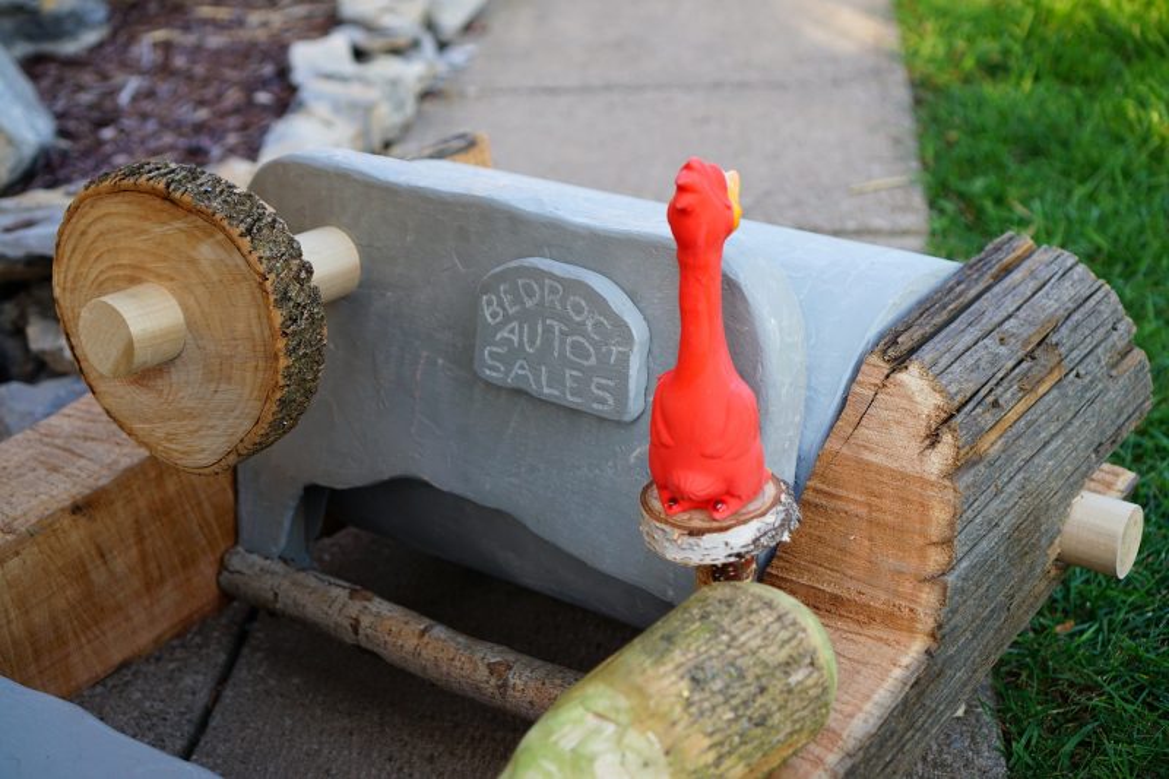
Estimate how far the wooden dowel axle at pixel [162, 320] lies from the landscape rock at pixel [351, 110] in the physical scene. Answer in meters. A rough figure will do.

1.4 m.

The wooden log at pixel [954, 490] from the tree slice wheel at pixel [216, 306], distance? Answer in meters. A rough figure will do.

0.5 m.

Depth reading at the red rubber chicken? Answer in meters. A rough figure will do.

1.1 m.

